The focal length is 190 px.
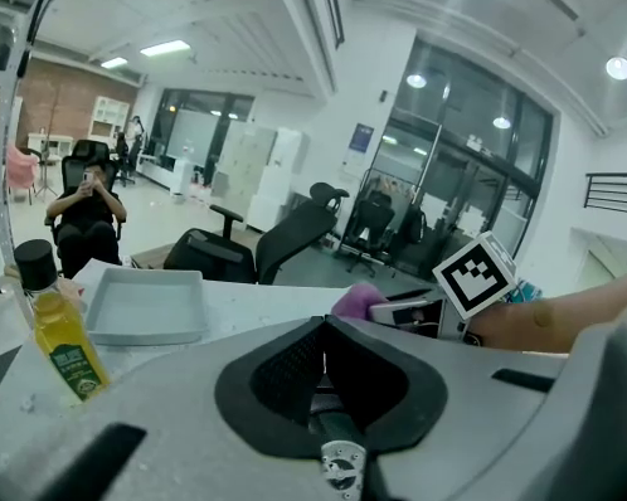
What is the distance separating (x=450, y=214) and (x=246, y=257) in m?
3.402

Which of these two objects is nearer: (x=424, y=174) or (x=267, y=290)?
(x=267, y=290)

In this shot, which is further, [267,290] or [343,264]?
[343,264]

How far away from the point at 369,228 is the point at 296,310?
2.226 m

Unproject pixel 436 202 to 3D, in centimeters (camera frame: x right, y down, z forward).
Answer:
(215.1, -80.4, 290.7)

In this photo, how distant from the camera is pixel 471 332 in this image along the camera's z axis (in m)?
0.174

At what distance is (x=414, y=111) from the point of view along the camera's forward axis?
2.539 m

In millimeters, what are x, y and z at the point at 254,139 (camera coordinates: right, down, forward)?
(-946, -1744, 2636)

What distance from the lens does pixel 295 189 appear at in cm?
304.8

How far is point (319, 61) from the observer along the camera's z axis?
5.497ft

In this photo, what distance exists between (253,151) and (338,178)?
4.687 feet

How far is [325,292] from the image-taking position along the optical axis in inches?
21.13

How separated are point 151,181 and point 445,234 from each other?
6.551 meters

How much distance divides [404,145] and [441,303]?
3412mm

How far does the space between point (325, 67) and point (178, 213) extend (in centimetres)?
323.0

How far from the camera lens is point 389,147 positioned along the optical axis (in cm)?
277.7

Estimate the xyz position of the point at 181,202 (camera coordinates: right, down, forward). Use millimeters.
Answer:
(-2627, -898, 3291)

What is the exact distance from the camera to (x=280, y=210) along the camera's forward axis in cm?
286.1

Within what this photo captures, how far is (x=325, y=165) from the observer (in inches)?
114.19

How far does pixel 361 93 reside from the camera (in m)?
2.452
